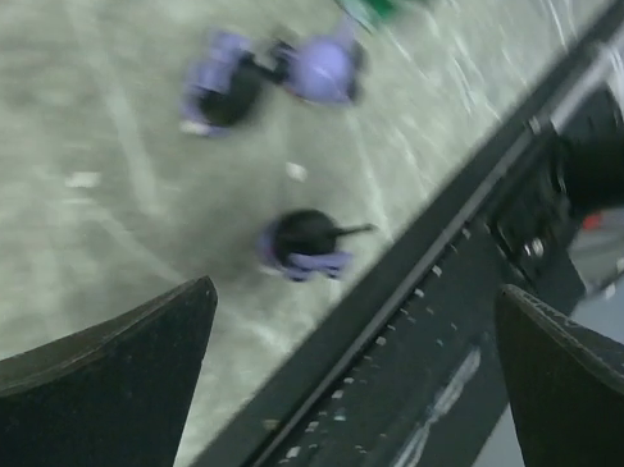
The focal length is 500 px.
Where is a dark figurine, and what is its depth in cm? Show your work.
Pixel: (300, 242)
Edge pixels: (262, 234), (351, 258)
Apparent size = √((351 − 262)² + (258 − 234)²) = 92 px
Physical size ≈ 4.5 cm
Depth = focal length × physical size ÷ apparent size = 500 × 4.5 ÷ 92 = 24.5 cm
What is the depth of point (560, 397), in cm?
9.5
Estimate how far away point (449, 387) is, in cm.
33.0
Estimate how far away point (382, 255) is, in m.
0.314
